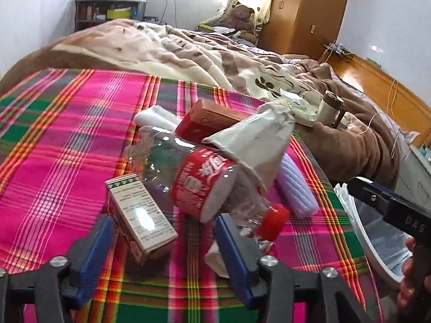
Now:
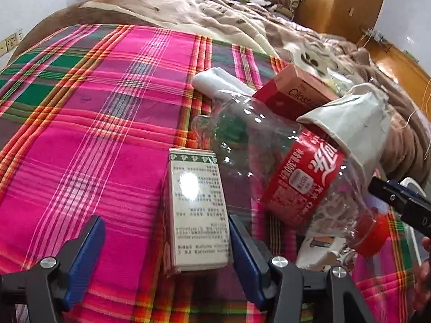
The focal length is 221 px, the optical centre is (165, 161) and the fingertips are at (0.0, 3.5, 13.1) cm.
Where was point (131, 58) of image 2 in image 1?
[89, 101]
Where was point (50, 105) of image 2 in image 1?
[27, 142]
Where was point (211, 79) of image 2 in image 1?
[148, 116]
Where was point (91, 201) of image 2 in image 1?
[57, 208]
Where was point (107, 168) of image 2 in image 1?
[68, 187]
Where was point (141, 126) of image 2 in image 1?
[93, 157]
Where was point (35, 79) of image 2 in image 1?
[15, 120]
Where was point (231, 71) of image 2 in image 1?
[172, 106]
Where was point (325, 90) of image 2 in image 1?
[236, 115]
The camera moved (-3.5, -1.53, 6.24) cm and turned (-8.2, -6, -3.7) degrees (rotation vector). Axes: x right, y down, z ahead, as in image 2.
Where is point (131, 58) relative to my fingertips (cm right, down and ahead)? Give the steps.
Match in image 1: (89, 101)
Lens distortion: too large to triangulate
Depth ≈ 26.2 cm
Right of the camera ≈ -4.5 cm
Down from the camera ≈ -13.5 cm
Offset = (right, down, depth) − fingertips = (-4.5, -13.5, 26.2) − (0.0, 3.5, 13.1) = (-4.5, -17.0, 13.1) cm
Between the fingers? no
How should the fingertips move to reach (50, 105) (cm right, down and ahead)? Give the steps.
Match in image 1: (27, 142)
Lens distortion: too large to triangulate
Depth ≈ 19.1 cm
Right of the camera ≈ -11.3 cm
Down from the camera ≈ -5.6 cm
Offset = (right, down, depth) − fingertips = (-11.3, -5.6, 19.1) − (0.0, 3.5, 13.1) = (-11.3, -9.1, 6.0) cm
Between the fingers? no
